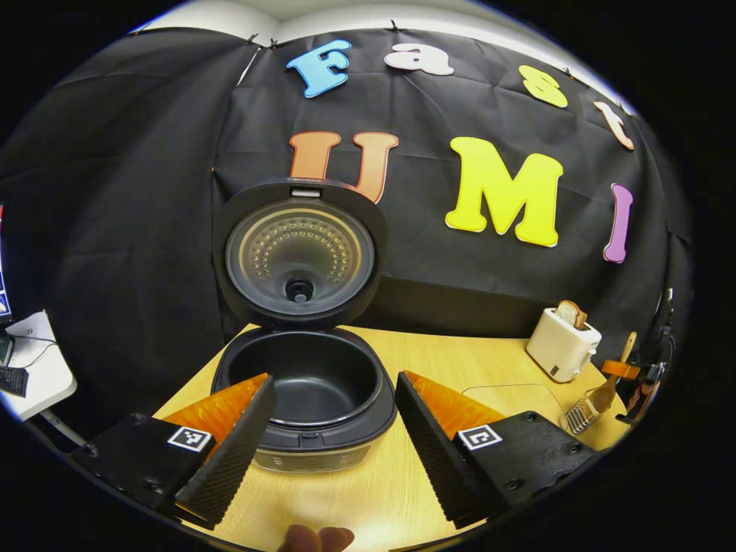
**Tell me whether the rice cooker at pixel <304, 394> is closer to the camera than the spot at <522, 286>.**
Yes

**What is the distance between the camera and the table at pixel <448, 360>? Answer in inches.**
Approx. 21.9 inches

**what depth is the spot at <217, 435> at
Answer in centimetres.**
Approx. 6.4 centimetres

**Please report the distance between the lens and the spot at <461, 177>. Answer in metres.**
Approx. 0.544 metres

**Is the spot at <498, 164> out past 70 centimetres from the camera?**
No

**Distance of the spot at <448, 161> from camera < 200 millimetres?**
No

